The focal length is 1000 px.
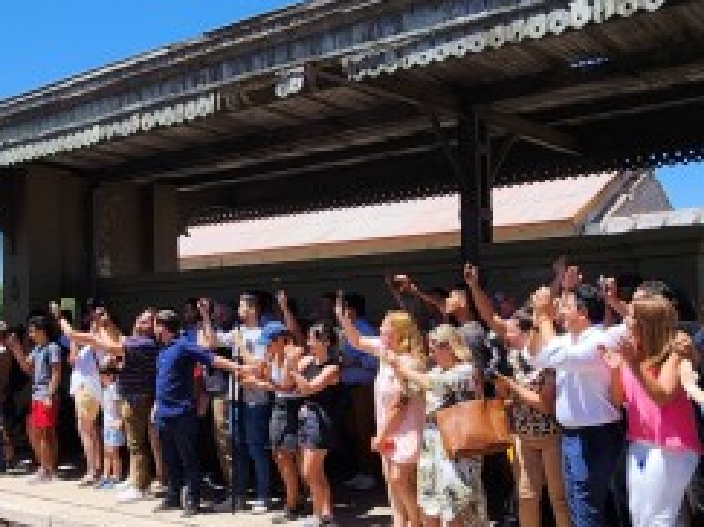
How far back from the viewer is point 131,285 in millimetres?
10853

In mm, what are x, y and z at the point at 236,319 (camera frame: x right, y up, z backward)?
(-982, -475, -8297)

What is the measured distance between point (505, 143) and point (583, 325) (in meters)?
4.19

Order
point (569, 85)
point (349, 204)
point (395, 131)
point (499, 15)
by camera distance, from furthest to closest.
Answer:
1. point (349, 204)
2. point (395, 131)
3. point (569, 85)
4. point (499, 15)

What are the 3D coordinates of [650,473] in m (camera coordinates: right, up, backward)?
(1.42, -1.01, -4.87)

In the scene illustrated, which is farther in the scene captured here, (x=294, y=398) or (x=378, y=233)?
(x=378, y=233)

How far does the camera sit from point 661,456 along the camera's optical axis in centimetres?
483

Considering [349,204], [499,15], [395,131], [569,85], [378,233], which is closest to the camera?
[499,15]

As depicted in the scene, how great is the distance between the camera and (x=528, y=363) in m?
5.79

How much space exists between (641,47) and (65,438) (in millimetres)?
6519

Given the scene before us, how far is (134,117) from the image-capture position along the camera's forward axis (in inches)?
320

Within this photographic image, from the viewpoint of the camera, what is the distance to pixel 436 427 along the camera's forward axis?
5.78 metres

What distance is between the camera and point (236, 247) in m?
24.7

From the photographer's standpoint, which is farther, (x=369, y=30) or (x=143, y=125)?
(x=143, y=125)

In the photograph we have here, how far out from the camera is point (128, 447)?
8.62 metres

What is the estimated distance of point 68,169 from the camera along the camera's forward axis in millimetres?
11295

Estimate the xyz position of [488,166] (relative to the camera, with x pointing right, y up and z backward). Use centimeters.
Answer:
(116, 84, -885)

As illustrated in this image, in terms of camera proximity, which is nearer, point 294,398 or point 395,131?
point 294,398

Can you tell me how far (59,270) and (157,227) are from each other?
4.52 ft

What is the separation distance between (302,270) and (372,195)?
2544 mm

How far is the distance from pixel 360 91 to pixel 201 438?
3244mm

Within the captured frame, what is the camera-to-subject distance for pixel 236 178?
12070mm

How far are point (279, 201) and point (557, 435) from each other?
776 cm
